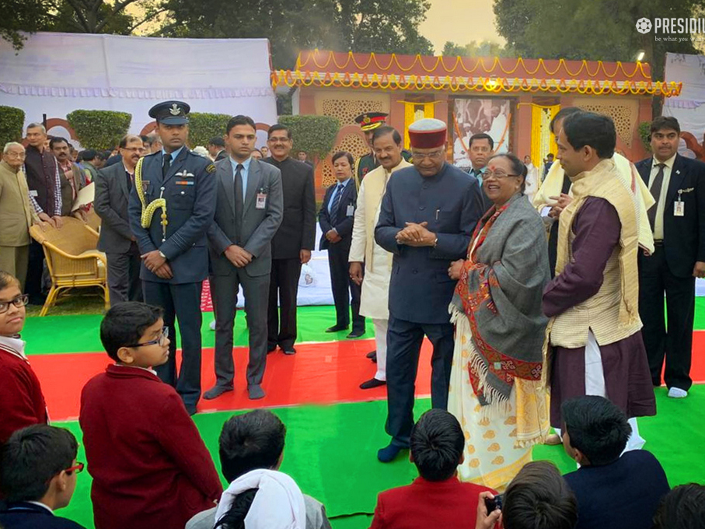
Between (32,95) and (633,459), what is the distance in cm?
1742

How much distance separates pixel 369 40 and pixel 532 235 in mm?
31703

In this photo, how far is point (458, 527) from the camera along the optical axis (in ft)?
6.72

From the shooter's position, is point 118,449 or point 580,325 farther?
point 580,325

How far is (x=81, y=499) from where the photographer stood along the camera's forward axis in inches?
126

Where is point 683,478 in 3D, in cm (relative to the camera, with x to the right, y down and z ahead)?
(160, 104, 334)

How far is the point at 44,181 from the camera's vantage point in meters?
7.34

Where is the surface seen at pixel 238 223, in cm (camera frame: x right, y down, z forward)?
(-76, -27, 452)

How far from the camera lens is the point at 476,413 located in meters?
3.23

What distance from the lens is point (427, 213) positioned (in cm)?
355

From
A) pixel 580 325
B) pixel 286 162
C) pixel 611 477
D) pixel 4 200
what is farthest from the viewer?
pixel 4 200

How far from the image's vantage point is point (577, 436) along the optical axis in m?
2.25

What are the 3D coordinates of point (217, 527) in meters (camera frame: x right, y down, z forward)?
(-0.35, 0.68, 1.76)

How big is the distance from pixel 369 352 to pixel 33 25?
1569 centimetres

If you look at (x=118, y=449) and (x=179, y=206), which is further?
(x=179, y=206)

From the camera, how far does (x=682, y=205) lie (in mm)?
4430

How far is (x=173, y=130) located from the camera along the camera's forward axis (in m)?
4.21

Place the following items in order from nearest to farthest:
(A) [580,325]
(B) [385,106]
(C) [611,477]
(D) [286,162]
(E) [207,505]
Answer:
(C) [611,477], (E) [207,505], (A) [580,325], (D) [286,162], (B) [385,106]

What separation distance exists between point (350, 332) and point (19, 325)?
12.4 ft

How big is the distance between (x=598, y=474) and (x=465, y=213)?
5.43ft

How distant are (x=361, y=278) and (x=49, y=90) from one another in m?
14.7

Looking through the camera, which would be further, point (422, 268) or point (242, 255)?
point (242, 255)

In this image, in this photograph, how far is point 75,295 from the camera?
7649mm
